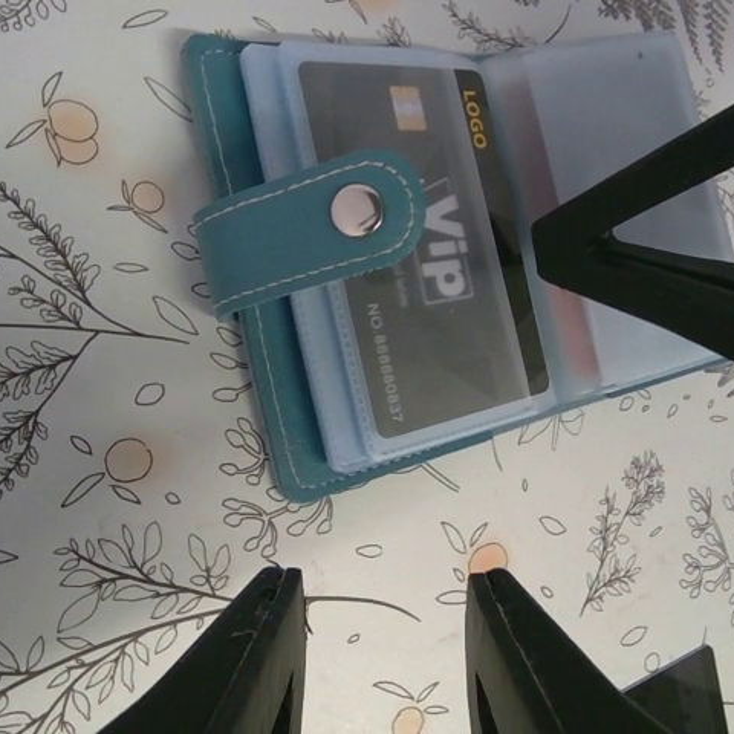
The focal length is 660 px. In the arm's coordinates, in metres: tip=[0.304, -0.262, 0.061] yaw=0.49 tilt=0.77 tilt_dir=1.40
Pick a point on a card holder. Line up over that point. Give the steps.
Card holder: pixel (276, 251)
Where the gripper would land: (260, 559)
Offset right in the picture ≈ -0.008 m (measured parallel to the ground, though from here the point appears right of the landing spot)
Offset up in the picture ≈ 0.060 m
Picture right, in the arm's axes = (cos(yaw), sin(yaw)) = (cos(0.49), sin(0.49)) = (0.882, 0.471)
Picture up, in the arm's axes = (-sin(yaw), cos(yaw)) = (-0.471, 0.882)
Move = offset right × picture right + offset up × picture up = -0.008 × (0.882, 0.471) + 0.060 × (-0.471, 0.882) = (-0.035, 0.049) m
New position = tip + move = (0.304, -0.262) + (-0.035, 0.049) = (0.269, -0.213) m
Distance to move = √((-0.035)² + 0.049²) = 0.060 m
Already lined up (within 0.02 m)? 0.060 ≥ 0.02, so no
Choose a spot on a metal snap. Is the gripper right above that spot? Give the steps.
Metal snap: pixel (357, 202)
Where the gripper would land: (260, 559)
Offset right in the picture ≈ 0.003 m
Offset up in the picture ≈ 0.067 m
Picture right, in the arm's axes = (cos(yaw), sin(yaw)) = (cos(0.49), sin(0.49)) = (0.882, 0.471)
Picture up, in the arm's axes = (-sin(yaw), cos(yaw)) = (-0.471, 0.882)
Move = offset right × picture right + offset up × picture up = 0.003 × (0.882, 0.471) + 0.067 × (-0.471, 0.882) = (-0.029, 0.061) m
New position = tip + move = (0.304, -0.262) + (-0.029, 0.061) = (0.275, -0.201) m
Distance to move = √((-0.029)² + 0.061²) = 0.068 m
Lined up (within 0.02 m)? 0.068 ≥ 0.02, so no
